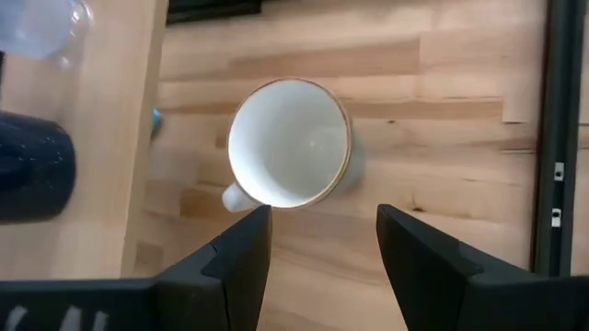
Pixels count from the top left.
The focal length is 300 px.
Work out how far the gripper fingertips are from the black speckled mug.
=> ~22.1 centimetres.
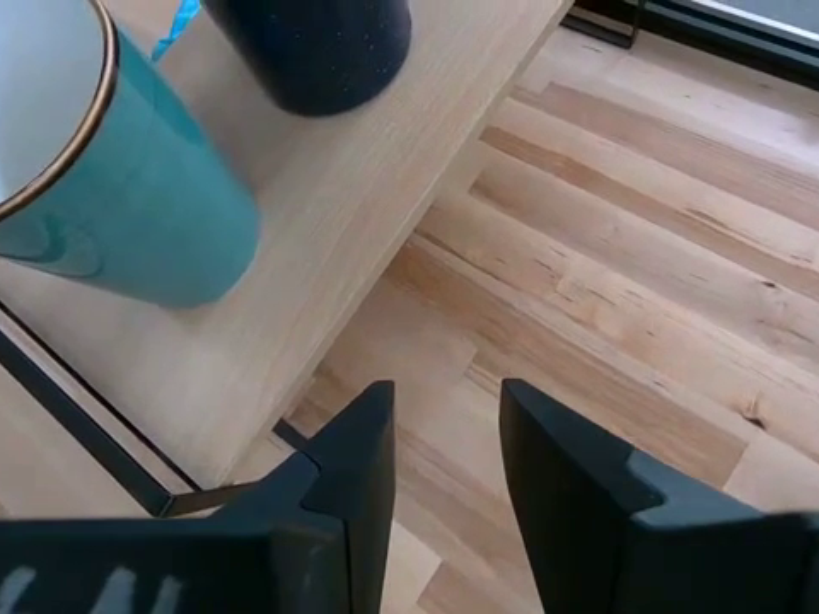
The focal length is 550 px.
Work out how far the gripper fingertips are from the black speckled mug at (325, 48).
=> ~19.2 centimetres.
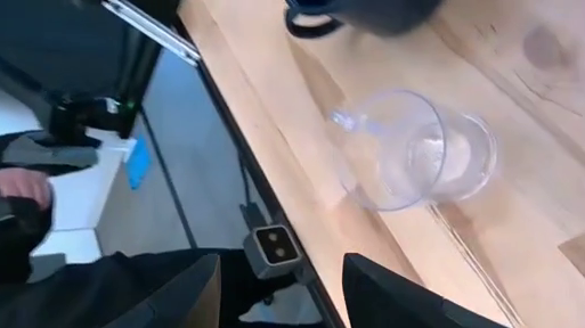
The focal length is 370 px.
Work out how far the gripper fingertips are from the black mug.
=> ~23.7 centimetres.
